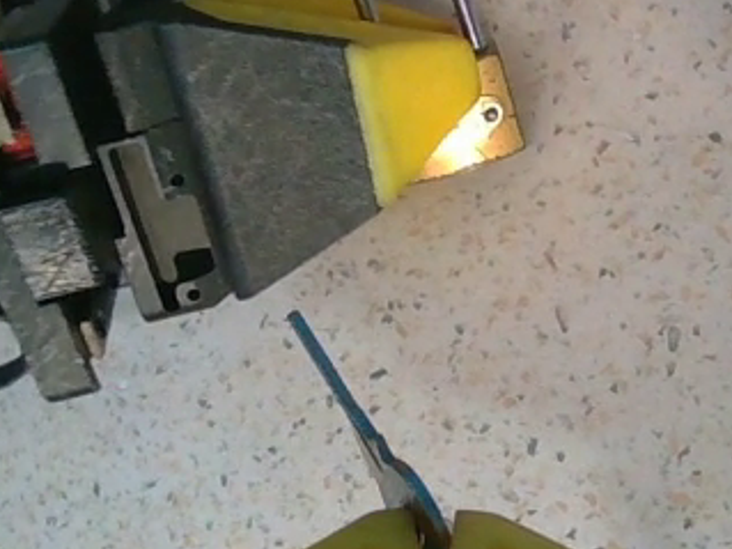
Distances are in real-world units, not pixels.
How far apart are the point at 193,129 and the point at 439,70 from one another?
0.174 ft

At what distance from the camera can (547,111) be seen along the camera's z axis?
212 mm

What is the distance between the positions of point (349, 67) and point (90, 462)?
0.634 ft

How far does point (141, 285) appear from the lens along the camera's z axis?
187 mm

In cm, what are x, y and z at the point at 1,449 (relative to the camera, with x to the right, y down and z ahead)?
(-13.5, 6.5, 34.6)

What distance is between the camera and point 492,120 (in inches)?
8.04

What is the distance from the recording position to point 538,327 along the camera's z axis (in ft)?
0.682

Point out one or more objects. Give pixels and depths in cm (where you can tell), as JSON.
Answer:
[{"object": "padlock", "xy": [478, 122], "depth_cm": 20.4}, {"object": "key", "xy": [356, 405]}]

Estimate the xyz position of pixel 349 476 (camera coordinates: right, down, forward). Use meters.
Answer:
(-0.004, 0.053, 0.238)

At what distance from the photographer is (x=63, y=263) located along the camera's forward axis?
16.1 cm

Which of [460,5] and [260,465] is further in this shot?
[260,465]

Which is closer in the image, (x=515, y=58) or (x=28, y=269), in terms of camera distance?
(x=28, y=269)

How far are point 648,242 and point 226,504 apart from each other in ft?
0.477

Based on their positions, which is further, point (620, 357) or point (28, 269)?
point (620, 357)

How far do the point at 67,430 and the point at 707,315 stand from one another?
0.741ft

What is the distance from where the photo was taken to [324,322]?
250 mm

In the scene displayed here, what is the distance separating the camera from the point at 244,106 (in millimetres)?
173

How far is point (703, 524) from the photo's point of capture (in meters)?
0.179
